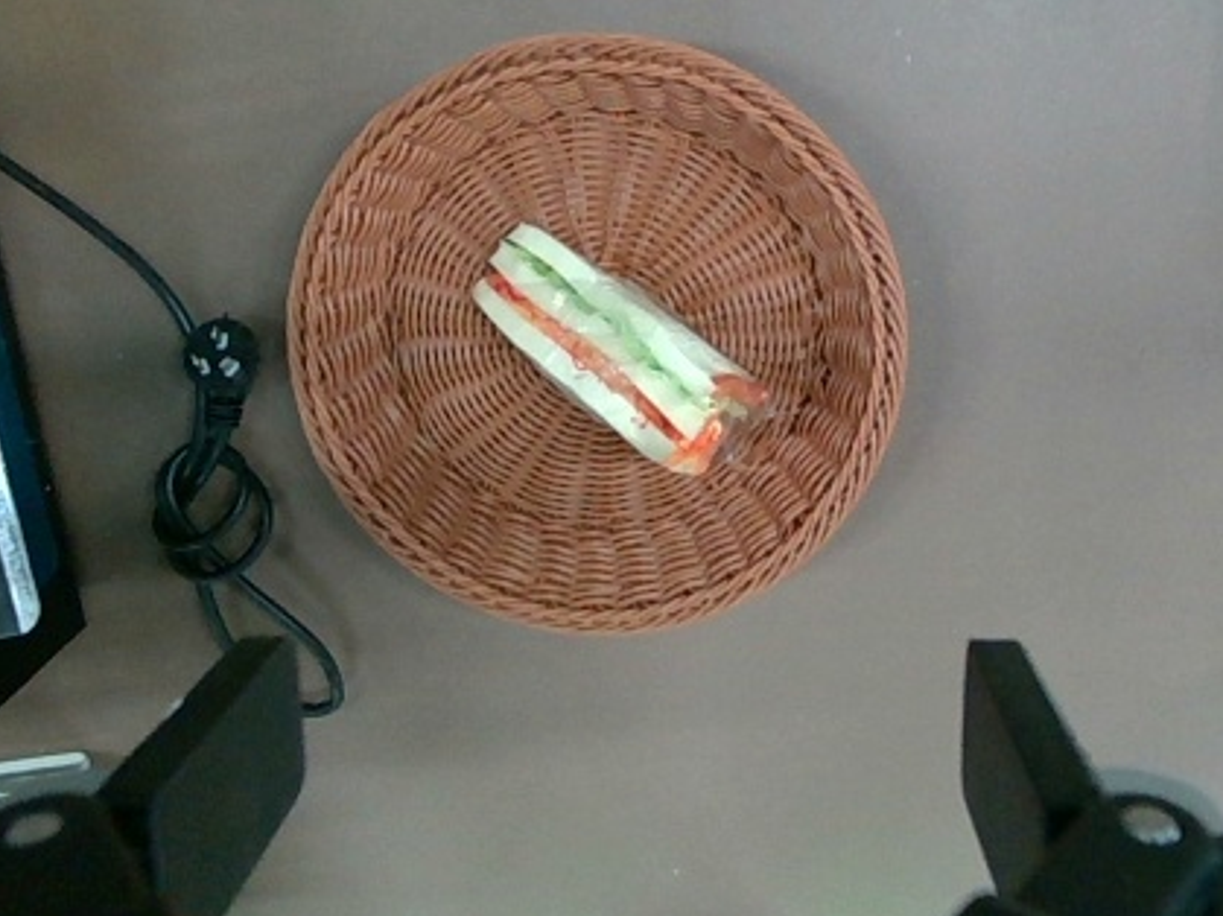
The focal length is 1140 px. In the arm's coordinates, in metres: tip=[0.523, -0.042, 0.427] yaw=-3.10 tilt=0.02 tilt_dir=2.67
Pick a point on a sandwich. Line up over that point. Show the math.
Sandwich: pixel (631, 363)
Going straight down, the gripper lands at: (683, 254)
Gap right in the picture ~ -0.021 m
Gap up in the picture ~ -0.035 m
Picture right, in the arm's axes = (cos(yaw), sin(yaw)) = (cos(-3.10), sin(-3.10)) = (-0.999, -0.042)
Picture up, in the arm's axes = (-sin(yaw), cos(yaw)) = (0.042, -0.999)
Move = gap right * picture right + gap up * picture up = -0.021 * (-0.999, -0.042) + (-0.035) * (0.042, -0.999) = (0.020, 0.036) m
Goal = tip + move = (0.523, -0.042) + (0.020, 0.036) = (0.543, -0.006) m
Length of the move = sqrt(0.020**2 + 0.036**2) = 0.041 m
Lined up before the move (within 0.02 m)? 0.041 >= 0.02, so no
